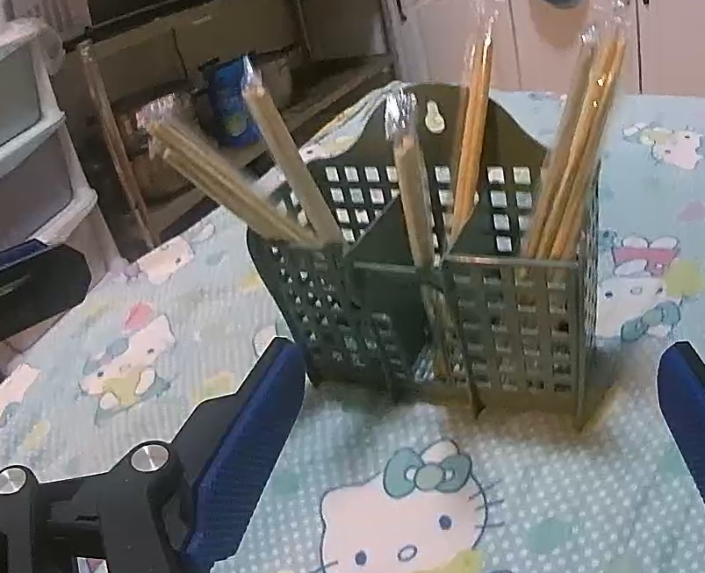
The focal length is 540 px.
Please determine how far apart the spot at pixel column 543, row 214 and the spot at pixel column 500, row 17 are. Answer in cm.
approximately 158 centimetres
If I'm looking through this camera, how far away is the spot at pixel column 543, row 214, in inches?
approximately 9 inches
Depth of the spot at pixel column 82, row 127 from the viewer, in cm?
approximately 105 centimetres
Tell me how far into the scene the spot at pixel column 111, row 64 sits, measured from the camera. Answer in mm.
approximately 1240 millimetres
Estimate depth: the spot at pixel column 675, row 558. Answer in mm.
approximately 184 millimetres
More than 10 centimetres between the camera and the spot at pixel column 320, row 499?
yes
